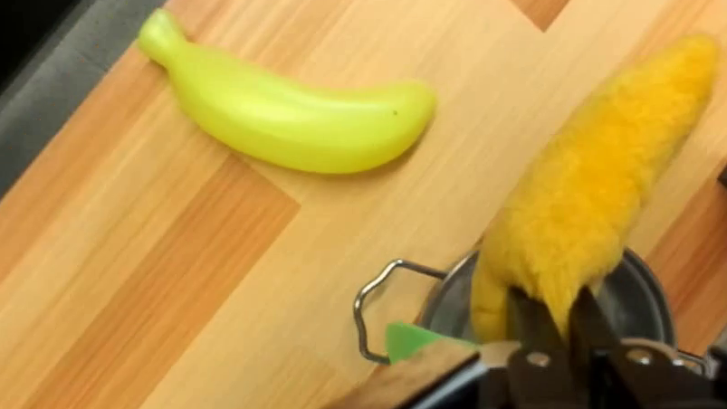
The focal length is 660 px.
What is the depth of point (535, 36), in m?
0.252
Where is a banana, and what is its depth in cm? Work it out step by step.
Pixel: (293, 118)
Edges: (166, 72), (415, 142)
Span in the image = sqrt((415 - 166)^2 + (142 - 72)^2) = 259 px
Physical span ≈ 8.3 cm
Distance from the camera = focal length * physical span / span in the image = 660 * 8.3 / 259 = 21.2 cm
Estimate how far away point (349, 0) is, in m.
0.236
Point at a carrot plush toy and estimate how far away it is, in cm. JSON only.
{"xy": [590, 182], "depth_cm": 16.0}
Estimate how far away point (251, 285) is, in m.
0.242
